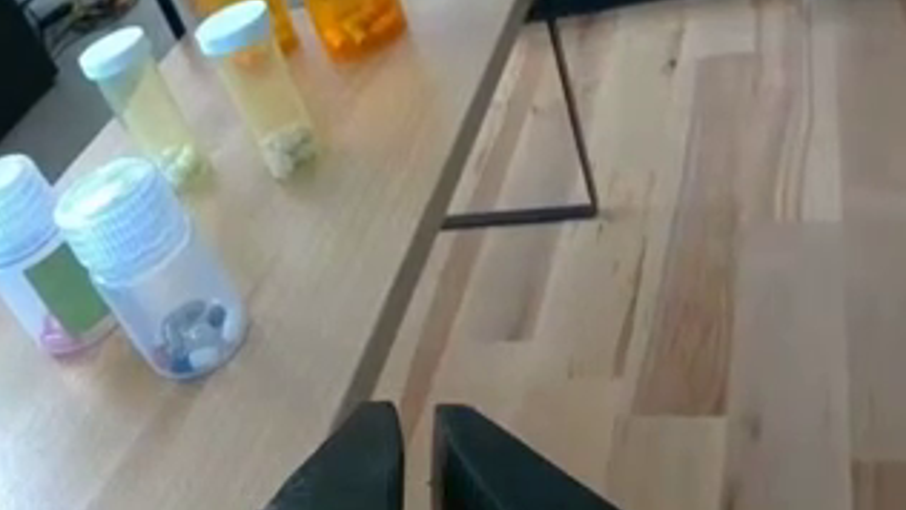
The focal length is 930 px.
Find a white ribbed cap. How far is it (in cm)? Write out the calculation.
Location: (124, 224)
Edges: (73, 252), (171, 186)
Apparent span = sqrt((171 - 73)**2 + (252 - 186)**2) = 118 px
Physical span ~ 3.2 cm
Distance = focal length * physical span / apparent span = 930 * 3.2 / 118 = 25.2 cm
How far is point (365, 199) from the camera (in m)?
0.313
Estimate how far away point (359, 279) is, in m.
0.282
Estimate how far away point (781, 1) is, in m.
0.581
